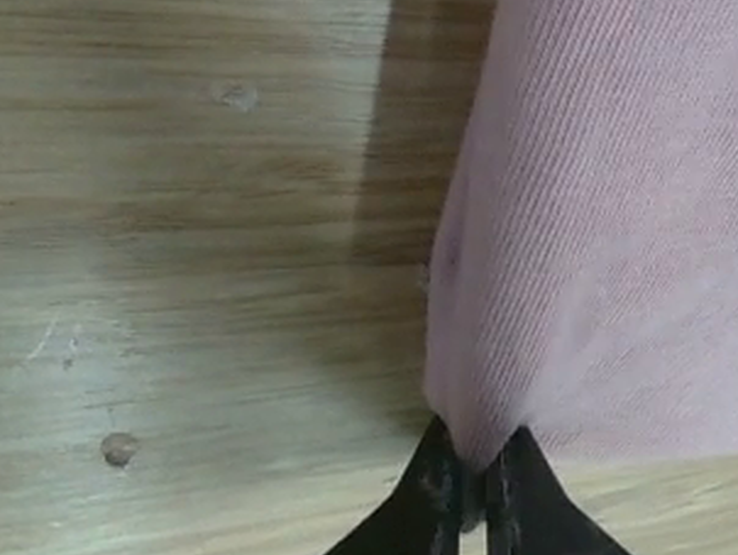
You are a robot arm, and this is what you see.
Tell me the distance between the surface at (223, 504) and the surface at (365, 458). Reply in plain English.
About 0.022 m, straight-line.
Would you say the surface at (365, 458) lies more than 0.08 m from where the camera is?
Yes.
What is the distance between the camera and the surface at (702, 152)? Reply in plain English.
The depth is 0.116 m.
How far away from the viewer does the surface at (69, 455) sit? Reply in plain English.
The camera is 0.126 m from the surface at (69, 455).
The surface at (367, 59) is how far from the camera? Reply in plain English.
That's 0.100 m.
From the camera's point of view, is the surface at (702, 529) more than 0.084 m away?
Yes.
